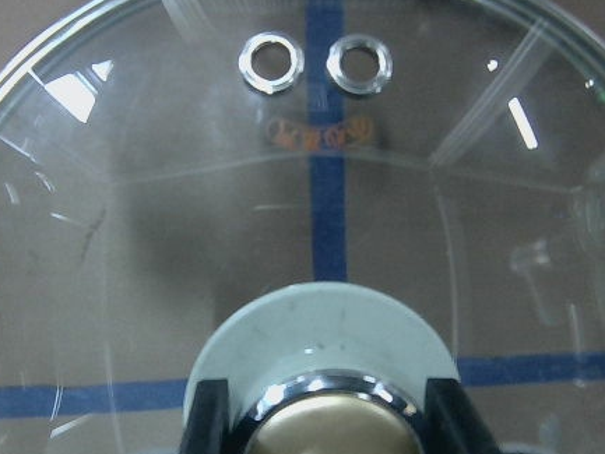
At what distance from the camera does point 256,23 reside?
18.2 centimetres

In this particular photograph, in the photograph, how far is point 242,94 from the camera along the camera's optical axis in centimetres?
18.6

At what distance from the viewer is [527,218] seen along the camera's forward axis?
20.0 cm

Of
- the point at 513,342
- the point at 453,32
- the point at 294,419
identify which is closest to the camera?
the point at 294,419

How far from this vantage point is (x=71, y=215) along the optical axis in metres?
0.190

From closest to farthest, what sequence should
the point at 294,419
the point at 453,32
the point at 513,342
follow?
1. the point at 294,419
2. the point at 453,32
3. the point at 513,342

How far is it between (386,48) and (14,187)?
11.3cm

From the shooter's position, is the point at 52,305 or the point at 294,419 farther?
the point at 52,305

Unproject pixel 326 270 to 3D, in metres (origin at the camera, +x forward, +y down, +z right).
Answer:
(0.199, 0.013, 0.007)

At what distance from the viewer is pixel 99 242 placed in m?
0.192

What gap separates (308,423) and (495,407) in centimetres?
10.2

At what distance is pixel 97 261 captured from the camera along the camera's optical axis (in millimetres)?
194

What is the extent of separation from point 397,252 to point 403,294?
0.014 metres

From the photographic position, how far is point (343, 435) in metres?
0.133

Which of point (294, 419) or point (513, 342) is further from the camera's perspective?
point (513, 342)

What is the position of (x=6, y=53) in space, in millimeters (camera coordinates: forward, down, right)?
(180, -48, -82)

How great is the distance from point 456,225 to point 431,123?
3.2cm

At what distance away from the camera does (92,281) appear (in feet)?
0.638

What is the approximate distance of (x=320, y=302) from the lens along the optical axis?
152 millimetres

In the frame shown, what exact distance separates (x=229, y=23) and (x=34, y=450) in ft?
0.481

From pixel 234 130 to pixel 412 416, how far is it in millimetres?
96

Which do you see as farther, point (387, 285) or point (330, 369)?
point (387, 285)

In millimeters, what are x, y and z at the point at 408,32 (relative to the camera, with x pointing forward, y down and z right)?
(186, -54, 29)
